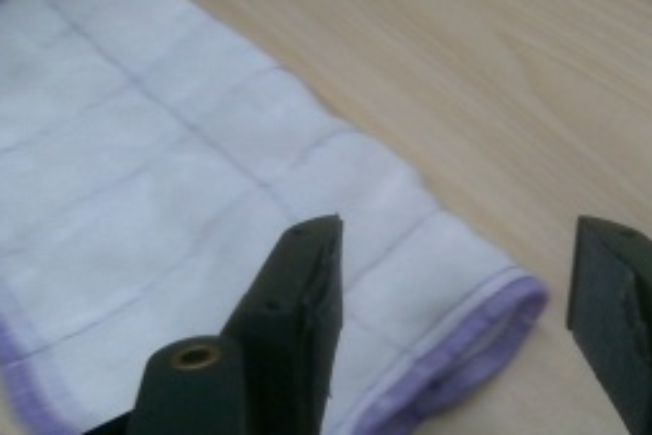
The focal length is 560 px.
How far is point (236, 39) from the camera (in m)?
0.239
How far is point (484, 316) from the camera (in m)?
0.158
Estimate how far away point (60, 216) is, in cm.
20.3
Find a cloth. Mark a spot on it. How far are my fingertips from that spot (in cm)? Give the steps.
Where the fingertips would meet: pixel (449, 252), depth ≈ 11.2 cm
Cloth: pixel (103, 149), depth ≈ 21.9 cm
Ahead = object depth − fingertip depth = 21.9 − 11.2 = 10.7 cm
Right of the fingertips ≈ -12.8 cm
Down from the fingertips ≈ -3.4 cm
Distance = √(ahead² + right² + down²) = √(10.7² + (-12.8)² + (-3.4)²) = 17.0 cm
